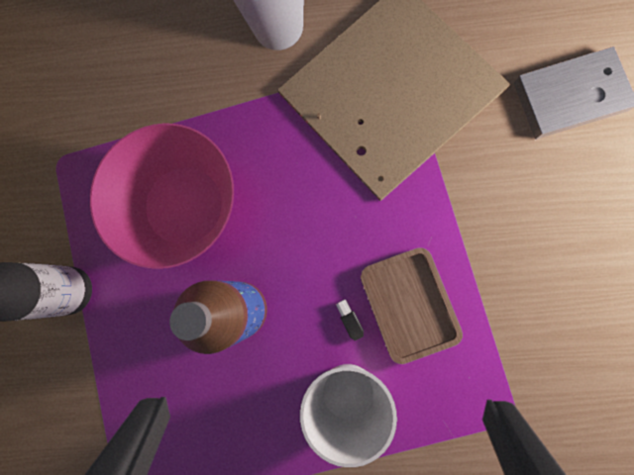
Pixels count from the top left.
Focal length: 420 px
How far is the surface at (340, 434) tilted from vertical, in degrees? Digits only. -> 9
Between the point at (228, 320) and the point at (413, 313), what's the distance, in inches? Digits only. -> 8.4
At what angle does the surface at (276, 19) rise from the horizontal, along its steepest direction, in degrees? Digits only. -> 83
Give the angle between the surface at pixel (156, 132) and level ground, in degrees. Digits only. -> 67
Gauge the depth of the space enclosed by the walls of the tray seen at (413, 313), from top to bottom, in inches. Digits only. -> 0.3
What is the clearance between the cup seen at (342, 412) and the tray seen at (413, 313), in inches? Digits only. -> 1.2
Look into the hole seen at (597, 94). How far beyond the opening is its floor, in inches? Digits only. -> 0.2
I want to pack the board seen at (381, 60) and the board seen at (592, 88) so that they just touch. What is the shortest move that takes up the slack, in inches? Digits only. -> 0.3
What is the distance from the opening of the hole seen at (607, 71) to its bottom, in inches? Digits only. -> 0.4
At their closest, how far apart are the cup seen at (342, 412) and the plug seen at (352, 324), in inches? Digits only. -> 1.0
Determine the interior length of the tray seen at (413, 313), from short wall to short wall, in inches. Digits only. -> 4.0
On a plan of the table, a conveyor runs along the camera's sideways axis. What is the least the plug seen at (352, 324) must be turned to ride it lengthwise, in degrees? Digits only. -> 63
